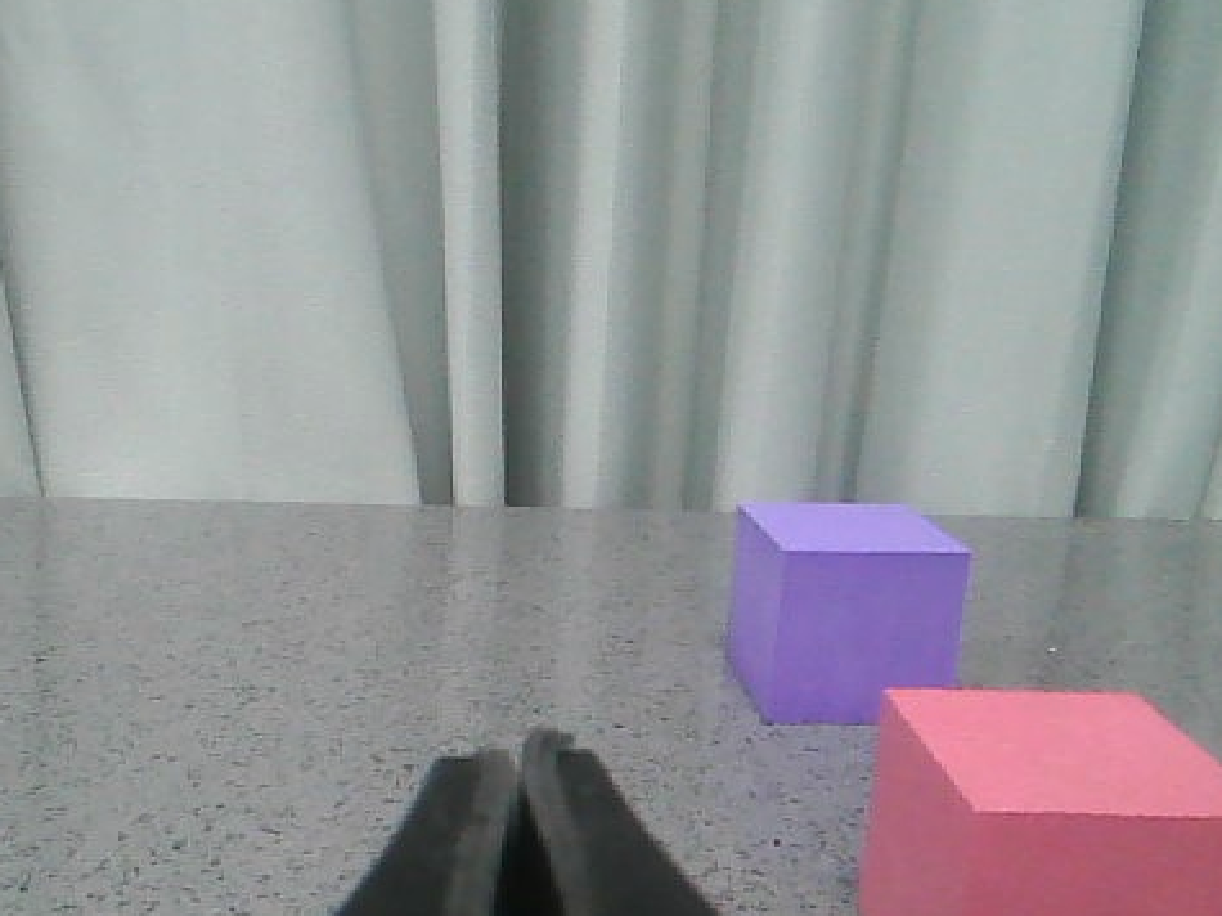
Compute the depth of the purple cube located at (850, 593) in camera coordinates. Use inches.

around 15.8 inches

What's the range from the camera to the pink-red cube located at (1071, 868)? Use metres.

around 0.241 metres

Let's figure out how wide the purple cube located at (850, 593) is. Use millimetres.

around 77 millimetres

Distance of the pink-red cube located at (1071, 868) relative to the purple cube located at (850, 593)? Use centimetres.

around 16.6 centimetres

